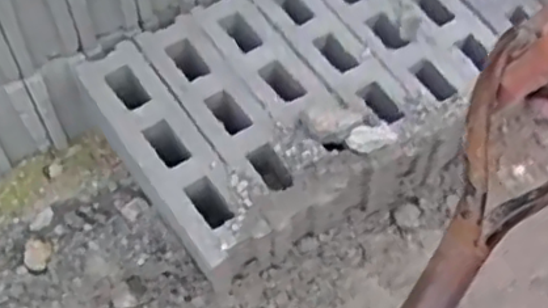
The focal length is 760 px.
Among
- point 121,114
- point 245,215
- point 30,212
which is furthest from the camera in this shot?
point 30,212

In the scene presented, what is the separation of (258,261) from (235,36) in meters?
0.37

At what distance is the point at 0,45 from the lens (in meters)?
1.11

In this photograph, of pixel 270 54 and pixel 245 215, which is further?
pixel 270 54

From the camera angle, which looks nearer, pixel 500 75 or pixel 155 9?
pixel 500 75

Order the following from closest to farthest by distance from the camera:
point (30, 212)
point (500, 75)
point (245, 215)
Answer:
point (500, 75) → point (245, 215) → point (30, 212)

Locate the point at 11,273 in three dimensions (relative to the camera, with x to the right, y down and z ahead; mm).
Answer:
(-404, 184, 1205)

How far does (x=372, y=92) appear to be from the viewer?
3.886 ft

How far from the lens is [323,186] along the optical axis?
107.7 cm

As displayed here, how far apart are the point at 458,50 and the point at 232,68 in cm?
36.4

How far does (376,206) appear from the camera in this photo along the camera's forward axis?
1237mm

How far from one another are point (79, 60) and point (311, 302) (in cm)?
52.3

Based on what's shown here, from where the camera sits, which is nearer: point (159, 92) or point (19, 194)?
point (159, 92)

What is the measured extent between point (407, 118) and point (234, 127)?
261mm

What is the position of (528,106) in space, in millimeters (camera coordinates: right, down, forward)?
(194, -36, 565)

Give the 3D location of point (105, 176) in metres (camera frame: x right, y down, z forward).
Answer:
(-0.289, 0.039, 1.337)

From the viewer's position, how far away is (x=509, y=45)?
552mm

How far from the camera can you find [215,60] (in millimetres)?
1205

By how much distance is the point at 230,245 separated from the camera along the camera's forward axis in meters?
1.03

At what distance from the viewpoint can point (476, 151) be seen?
0.54m

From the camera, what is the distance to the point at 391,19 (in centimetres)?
126.3

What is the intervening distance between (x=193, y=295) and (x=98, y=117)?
1.331 ft

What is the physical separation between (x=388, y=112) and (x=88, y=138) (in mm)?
543
